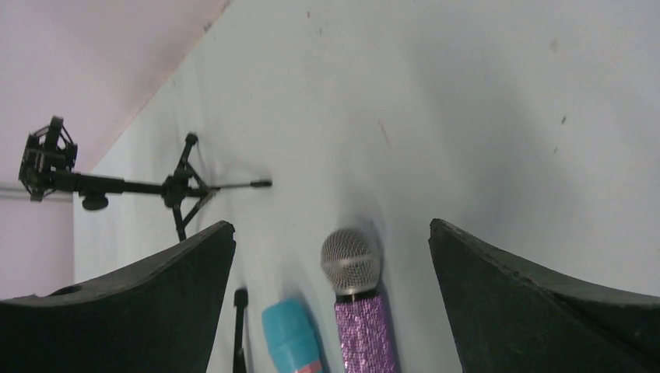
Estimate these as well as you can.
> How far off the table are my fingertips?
I'd estimate 144 millimetres.
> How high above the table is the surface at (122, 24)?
Its height is 90 millimetres.
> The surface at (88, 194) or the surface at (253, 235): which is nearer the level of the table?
The surface at (253, 235) is lower.
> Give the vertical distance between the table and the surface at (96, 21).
Its height is 119 millimetres.
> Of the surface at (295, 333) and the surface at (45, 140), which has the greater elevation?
The surface at (45, 140) is higher.
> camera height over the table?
It's 262 millimetres up.
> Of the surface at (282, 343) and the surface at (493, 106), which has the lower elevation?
It's the surface at (493, 106).
